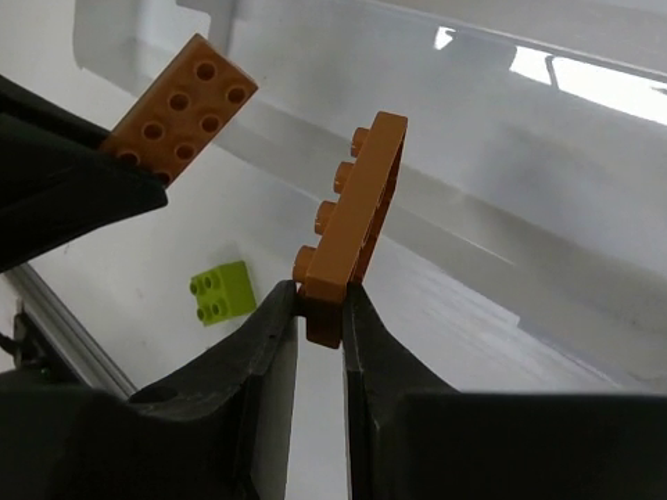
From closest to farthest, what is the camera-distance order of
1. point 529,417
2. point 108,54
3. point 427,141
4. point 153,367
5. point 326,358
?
point 529,417, point 427,141, point 326,358, point 108,54, point 153,367

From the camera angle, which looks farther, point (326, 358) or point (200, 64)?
point (326, 358)

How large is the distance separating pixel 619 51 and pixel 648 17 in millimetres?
12

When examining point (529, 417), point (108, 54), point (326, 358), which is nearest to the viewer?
point (529, 417)

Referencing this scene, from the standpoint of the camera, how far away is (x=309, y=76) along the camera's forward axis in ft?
0.860

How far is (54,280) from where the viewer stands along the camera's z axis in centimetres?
53.4

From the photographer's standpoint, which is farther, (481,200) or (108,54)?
(108,54)

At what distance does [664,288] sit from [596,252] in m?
0.023

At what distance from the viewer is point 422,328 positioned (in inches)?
9.66

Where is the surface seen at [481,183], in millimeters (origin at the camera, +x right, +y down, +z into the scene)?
(58, -26, 211)

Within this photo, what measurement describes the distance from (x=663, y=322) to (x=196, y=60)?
19.0 cm

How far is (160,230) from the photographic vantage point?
385 millimetres

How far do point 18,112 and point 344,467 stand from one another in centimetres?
22.8

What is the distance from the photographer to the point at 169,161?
0.228m

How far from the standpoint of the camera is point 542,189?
0.639 ft

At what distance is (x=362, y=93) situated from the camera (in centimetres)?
24.2

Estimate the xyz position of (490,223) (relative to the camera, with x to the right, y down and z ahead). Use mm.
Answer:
(61, -10, 211)

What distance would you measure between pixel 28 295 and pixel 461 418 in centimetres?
63.6

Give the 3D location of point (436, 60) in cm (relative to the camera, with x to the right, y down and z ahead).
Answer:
(4.1, -7.7, 21.5)

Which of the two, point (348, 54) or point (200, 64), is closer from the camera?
point (200, 64)

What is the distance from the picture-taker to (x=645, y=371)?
0.183 m

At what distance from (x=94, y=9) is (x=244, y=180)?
0.155 meters

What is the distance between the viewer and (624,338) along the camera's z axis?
18.5cm
